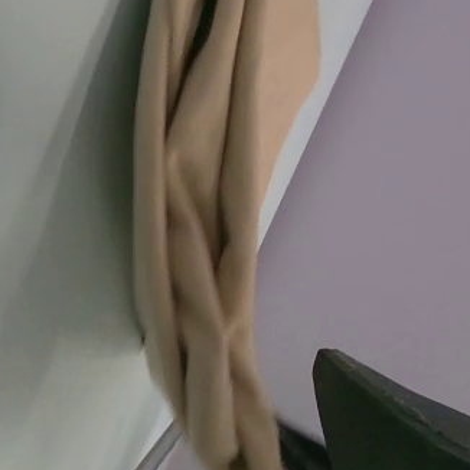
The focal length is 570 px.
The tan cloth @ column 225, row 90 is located 0.095 meters from the end effector's fingertips.
